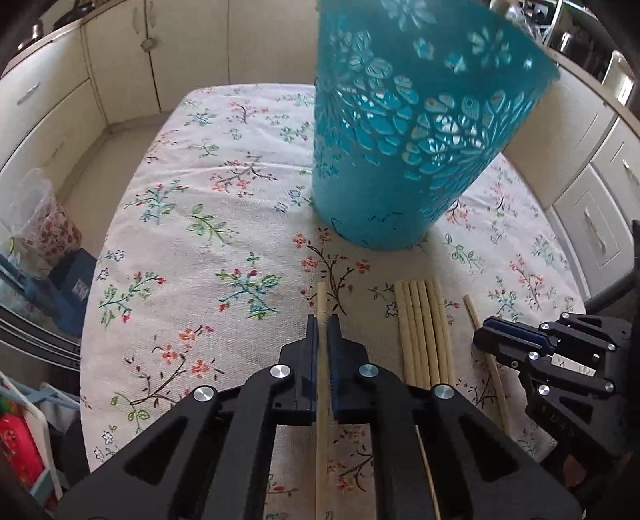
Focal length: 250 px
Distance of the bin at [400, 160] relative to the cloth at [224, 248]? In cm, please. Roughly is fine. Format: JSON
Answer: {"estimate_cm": 12}
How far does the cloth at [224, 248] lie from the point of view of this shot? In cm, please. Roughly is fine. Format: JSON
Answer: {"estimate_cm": 15}
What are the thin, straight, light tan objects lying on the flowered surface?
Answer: Wooden sticks
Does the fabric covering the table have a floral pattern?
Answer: Yes, it does
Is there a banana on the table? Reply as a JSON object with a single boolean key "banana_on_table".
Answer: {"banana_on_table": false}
